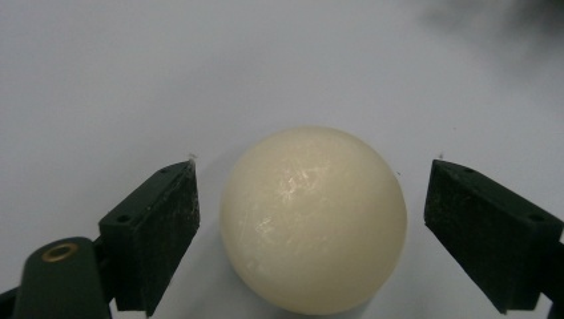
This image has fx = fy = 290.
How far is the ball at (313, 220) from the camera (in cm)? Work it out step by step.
Actual span ≈ 6.3 cm
Opposite edges: (224, 190), (400, 249)
Apparent span = √((400 - 224)² + (249 - 190)²) = 186 px
Depth = focal length × actual span / apparent span = 290 × 6.3 / 186 = 9.8 cm
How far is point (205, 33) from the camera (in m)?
0.177
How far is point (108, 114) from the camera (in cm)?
14.9
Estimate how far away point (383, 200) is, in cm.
9.8
